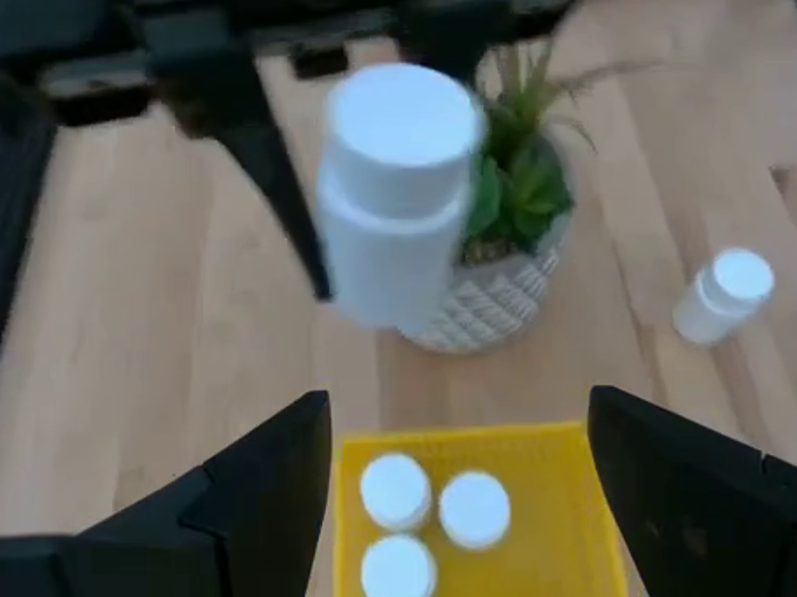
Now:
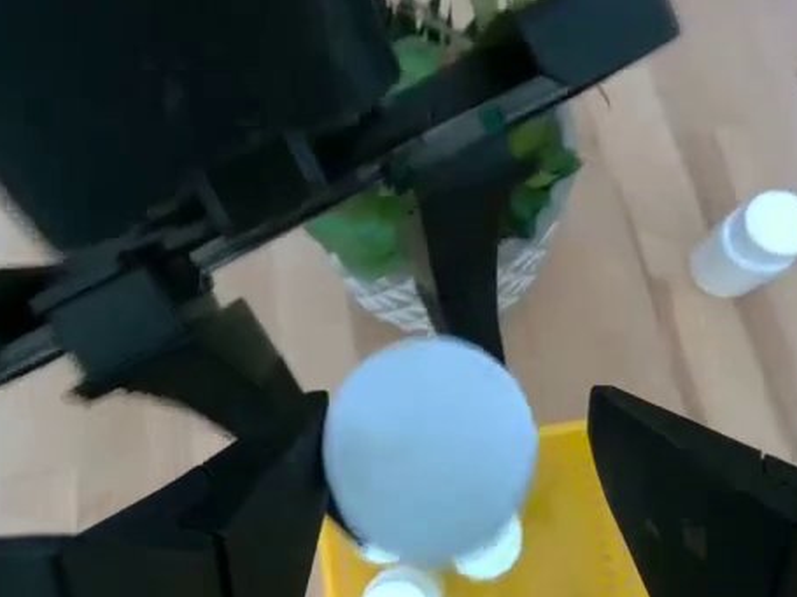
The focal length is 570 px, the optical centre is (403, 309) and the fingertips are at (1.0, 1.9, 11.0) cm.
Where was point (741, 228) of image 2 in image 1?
[711, 278]
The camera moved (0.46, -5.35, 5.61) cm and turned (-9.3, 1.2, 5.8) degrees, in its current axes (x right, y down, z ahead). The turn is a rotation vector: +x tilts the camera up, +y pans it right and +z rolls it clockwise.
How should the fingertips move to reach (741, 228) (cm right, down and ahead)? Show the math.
Match in image 1: (711, 278)
Lens distortion: small
With the camera's turn undone = (711, 278) rotated by (9.3, -1.2, -5.8) degrees = (694, 153)
Shift in y = 153 - 228 = -75 px
Pixels from centre = 153 - 309 = -156 px
Depth = (focal length * move down - pixels from centre * move ahead) / shift = (570 * (-5.35) - (-156) * 5.61) / (-75) = (-3049.5 - (-875.16)) / (-75) = -2174.34 / (-75) = 29.0 cm
Right of the camera: about 17.4 cm
Down from the camera: about -4.2 cm
Offset = (right, down, depth) - fingertips = (17.4, -4.2, 29.0) - (1.0, 1.9, 11.0) = (16.4, -6.1, 18.0) cm
If I closed now, would that point be between the fingertips? no
